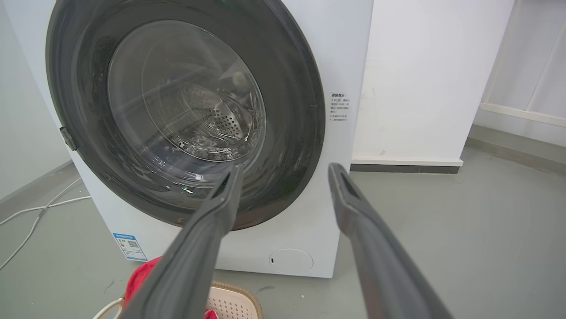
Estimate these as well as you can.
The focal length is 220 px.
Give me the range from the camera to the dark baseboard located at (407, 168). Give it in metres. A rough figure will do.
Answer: Depth: 1.05 metres.
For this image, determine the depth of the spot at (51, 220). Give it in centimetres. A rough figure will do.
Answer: Approximately 86 centimetres.
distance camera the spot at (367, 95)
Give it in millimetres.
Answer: Approximately 905 millimetres.
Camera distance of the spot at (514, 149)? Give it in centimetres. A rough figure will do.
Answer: Around 109 centimetres.
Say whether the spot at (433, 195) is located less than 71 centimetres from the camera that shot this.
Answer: no
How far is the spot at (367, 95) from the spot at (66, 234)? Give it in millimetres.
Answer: Around 1301 millimetres, point to point.
